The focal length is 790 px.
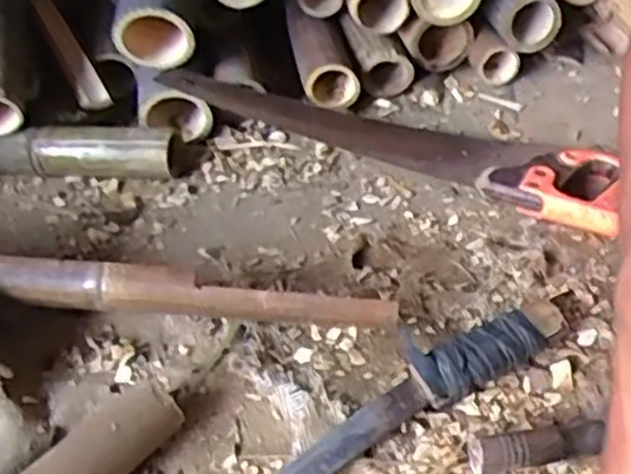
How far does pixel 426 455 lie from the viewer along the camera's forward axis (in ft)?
1.841

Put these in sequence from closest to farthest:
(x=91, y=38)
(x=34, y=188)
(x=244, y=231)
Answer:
(x=244, y=231) → (x=34, y=188) → (x=91, y=38)

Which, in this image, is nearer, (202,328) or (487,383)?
(487,383)

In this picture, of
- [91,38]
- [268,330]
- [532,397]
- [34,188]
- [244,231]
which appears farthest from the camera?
[91,38]

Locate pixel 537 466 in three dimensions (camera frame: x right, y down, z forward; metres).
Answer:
(0.153, 0.158, 0.540)

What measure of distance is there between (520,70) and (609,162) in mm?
190

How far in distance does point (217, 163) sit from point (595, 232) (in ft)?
1.272

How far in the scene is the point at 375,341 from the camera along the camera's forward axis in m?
0.641

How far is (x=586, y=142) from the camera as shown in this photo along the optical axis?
81.6 cm

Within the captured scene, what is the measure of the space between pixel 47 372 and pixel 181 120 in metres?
0.331

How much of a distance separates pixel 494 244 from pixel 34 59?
1.824ft

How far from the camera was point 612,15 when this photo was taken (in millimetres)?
865

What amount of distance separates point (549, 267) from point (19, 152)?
0.536 m

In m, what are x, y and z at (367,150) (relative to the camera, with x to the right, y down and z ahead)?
(0.051, -0.084, 0.768)

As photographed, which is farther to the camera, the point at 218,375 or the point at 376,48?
the point at 376,48

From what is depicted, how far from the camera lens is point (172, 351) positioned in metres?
0.656

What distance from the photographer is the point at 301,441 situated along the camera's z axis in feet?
1.911

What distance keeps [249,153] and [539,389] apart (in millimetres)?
406

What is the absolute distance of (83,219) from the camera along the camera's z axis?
2.632 feet

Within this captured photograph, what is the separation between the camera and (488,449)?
53.0cm

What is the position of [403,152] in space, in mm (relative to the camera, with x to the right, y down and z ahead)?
(87, -83, 771)

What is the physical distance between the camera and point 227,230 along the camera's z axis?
0.769m

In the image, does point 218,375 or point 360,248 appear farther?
point 360,248
